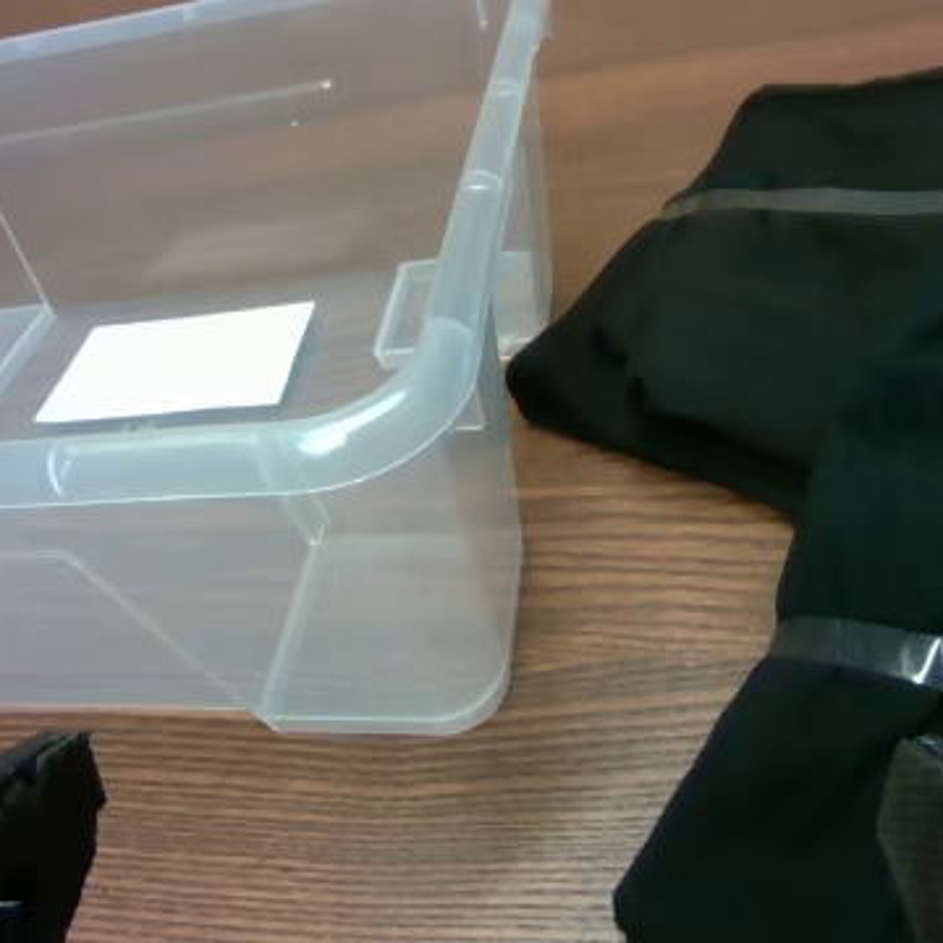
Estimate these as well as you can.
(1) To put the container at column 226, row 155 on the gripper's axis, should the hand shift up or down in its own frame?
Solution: up
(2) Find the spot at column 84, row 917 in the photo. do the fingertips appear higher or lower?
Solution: higher
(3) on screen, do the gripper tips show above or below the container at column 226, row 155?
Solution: below
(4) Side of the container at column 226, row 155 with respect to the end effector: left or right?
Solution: left
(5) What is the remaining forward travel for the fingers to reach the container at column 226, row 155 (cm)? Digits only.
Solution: 34.7
